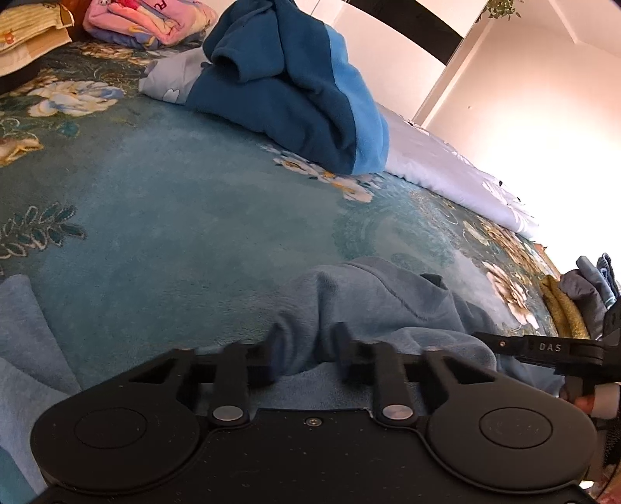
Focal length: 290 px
Point (505,187) lies at roughly 47.4 in from the camera.
Ranking point (136,61) and point (513,355) by depth, the farther comes out as point (136,61).
Going straight from point (549,169) to point (136,61) covers 110.9 in.
Relative to the camera, point (549,169) is deeper than point (471,195) by 43.2 in.
Of point (456,197) and point (248,63), the one sitting further away is point (456,197).
